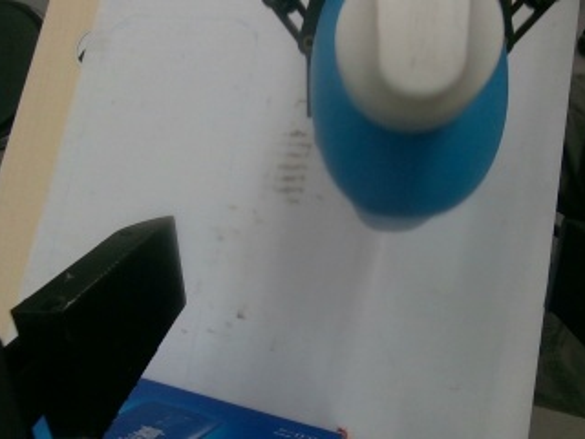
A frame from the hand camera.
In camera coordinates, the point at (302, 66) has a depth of 397 millimetres.
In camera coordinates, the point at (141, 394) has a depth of 344 millimetres.
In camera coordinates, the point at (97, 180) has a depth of 434 millimetres.
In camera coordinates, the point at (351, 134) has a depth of 96 millimetres.
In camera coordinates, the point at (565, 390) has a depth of 398 millimetres.
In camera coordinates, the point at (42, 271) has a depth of 432 millimetres.
